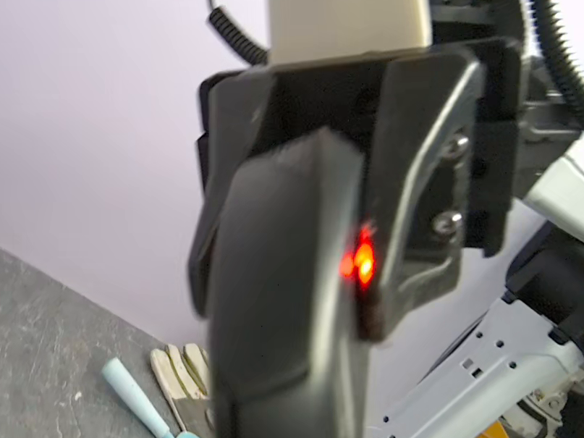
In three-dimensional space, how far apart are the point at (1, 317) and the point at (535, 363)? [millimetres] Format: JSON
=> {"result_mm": 524}
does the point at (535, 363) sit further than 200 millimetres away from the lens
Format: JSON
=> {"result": true}
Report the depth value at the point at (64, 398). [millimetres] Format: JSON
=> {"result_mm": 478}
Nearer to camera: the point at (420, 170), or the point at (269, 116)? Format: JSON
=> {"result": "point at (420, 170)"}
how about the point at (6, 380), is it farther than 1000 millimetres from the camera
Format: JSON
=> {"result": false}
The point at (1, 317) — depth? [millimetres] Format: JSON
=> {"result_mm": 508}
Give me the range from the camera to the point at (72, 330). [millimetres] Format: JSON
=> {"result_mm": 579}
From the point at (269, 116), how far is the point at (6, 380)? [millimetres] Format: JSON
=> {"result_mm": 454}
